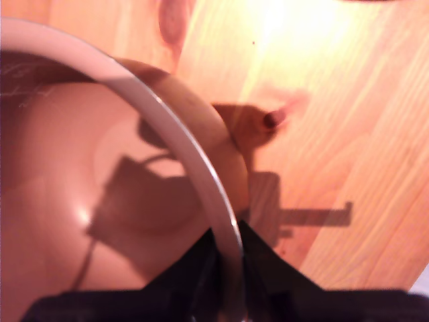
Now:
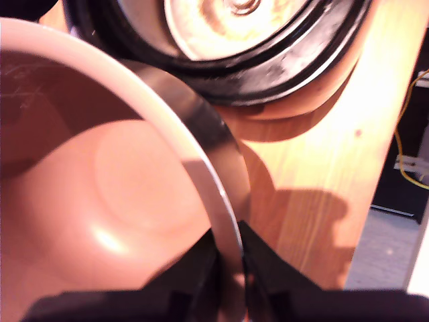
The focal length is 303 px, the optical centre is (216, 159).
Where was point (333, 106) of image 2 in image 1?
out of view
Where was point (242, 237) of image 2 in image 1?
on the gripper
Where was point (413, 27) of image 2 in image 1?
out of view
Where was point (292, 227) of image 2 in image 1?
[371, 171]
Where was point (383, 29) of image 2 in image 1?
out of view
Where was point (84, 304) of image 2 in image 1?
on the gripper
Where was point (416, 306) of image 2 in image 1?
on the gripper
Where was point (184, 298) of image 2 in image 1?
on the gripper
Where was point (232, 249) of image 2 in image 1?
moved
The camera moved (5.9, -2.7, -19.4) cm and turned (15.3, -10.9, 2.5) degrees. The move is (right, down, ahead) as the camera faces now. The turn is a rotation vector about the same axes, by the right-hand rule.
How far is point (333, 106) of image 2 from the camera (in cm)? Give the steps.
Match in image 1: out of view, so can't triangulate
Depth by eye ≈ 36.2 cm
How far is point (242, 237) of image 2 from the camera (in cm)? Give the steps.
Match in image 1: it moves with the camera, so can't triangulate
Depth by eye ≈ 11.3 cm
